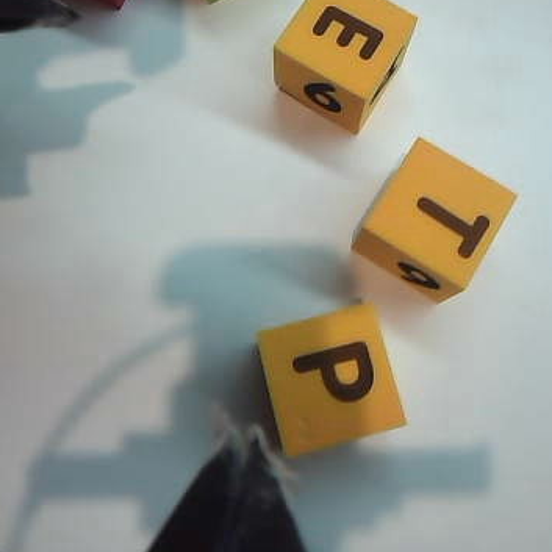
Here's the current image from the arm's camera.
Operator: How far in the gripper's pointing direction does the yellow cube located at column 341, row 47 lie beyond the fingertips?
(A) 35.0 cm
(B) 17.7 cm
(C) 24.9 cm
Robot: C
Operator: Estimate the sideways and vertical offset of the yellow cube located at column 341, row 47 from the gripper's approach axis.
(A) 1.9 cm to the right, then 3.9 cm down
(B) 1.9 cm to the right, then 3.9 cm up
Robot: A
